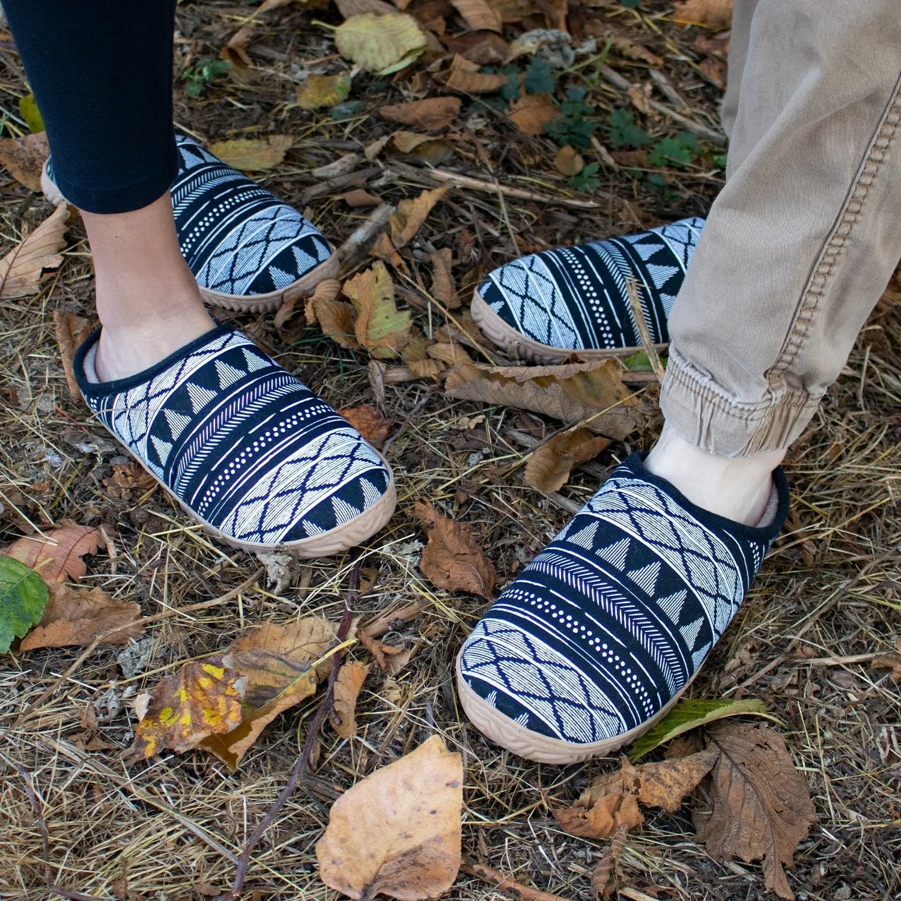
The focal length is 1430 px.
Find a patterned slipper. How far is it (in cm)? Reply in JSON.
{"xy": [611, 618], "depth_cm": 83.7}
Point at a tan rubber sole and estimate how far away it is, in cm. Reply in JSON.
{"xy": [232, 298], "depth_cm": 105.0}
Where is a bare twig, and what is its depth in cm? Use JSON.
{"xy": [131, 626], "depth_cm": 87.5}
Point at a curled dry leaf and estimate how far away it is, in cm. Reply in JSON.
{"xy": [235, 692], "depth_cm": 83.6}
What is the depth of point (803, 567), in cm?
95.4
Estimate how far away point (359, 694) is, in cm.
85.9
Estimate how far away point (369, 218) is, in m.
1.152
